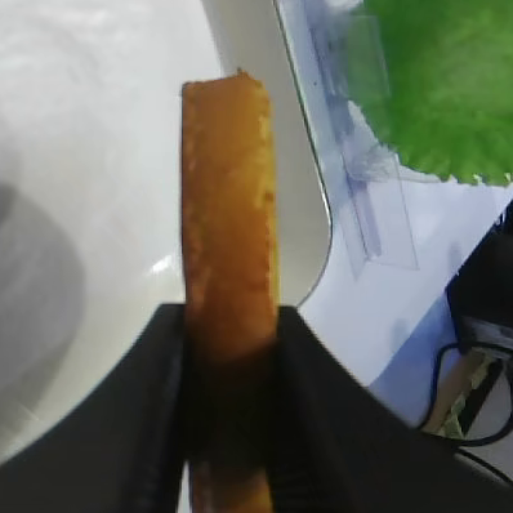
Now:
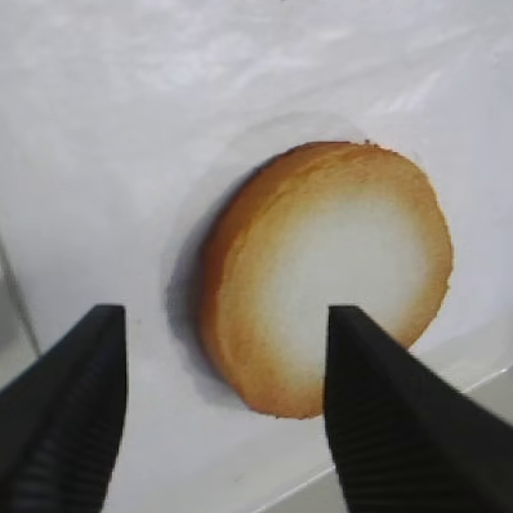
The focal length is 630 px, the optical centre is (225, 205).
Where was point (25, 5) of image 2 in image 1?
out of view
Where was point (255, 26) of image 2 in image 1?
out of view
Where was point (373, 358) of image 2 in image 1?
on the gripper
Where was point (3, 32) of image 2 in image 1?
out of view
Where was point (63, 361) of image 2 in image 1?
on the gripper
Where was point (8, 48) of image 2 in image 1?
out of view
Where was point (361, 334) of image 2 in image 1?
on the gripper
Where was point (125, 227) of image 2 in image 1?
out of view
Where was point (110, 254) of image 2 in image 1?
out of view
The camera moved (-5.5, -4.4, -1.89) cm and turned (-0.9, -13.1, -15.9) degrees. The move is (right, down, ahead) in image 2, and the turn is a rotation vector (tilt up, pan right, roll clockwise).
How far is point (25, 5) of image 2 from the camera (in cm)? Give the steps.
Same point in image 1: out of view, so can't triangulate
Depth ≈ 15.2 cm
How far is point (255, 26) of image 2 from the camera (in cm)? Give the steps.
Same point in image 1: out of view, so can't triangulate
Depth ≈ 18.3 cm
